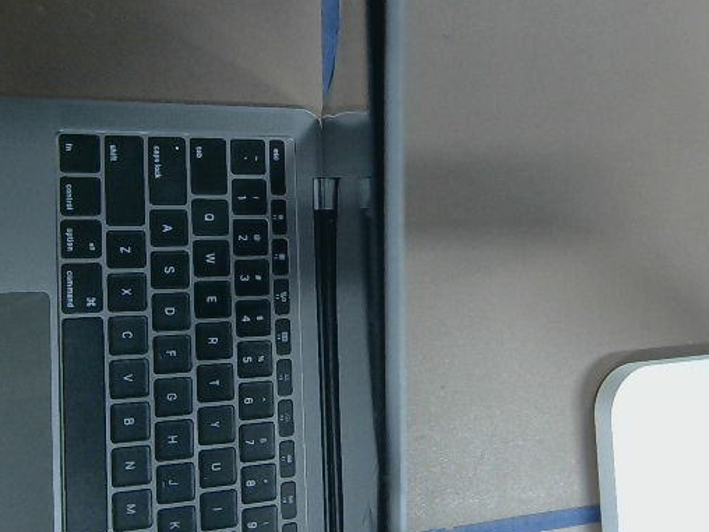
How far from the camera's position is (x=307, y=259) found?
0.307 m

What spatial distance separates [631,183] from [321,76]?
0.636ft

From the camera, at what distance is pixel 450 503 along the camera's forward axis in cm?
33.8

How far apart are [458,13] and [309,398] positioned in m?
0.221

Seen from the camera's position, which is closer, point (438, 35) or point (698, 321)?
point (438, 35)

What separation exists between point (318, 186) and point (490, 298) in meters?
0.113

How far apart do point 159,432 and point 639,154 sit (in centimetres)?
30.8

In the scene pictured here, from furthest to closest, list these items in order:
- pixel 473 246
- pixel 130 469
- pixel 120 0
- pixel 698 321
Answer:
pixel 698 321, pixel 473 246, pixel 120 0, pixel 130 469

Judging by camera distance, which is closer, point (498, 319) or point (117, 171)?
point (117, 171)

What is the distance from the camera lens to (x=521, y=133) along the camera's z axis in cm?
36.3

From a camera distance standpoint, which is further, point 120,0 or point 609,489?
point 609,489

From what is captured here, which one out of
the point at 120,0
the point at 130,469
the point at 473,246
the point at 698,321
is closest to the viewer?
the point at 130,469

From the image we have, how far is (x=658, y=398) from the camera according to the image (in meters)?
0.360

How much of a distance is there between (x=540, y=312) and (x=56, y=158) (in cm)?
25.7

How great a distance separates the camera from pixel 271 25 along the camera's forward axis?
0.322 metres

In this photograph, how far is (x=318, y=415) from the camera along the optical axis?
0.302m

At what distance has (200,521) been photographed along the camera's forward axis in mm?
282

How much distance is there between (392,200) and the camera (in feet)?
0.351

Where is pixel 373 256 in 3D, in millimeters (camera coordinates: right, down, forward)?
(3, -2, 116)

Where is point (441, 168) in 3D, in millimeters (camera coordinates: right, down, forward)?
(46, -52, 346)

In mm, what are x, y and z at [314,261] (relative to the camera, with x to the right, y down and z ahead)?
(-19, -2, 309)

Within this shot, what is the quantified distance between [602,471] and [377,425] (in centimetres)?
29.1

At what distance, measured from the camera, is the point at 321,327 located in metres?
0.306
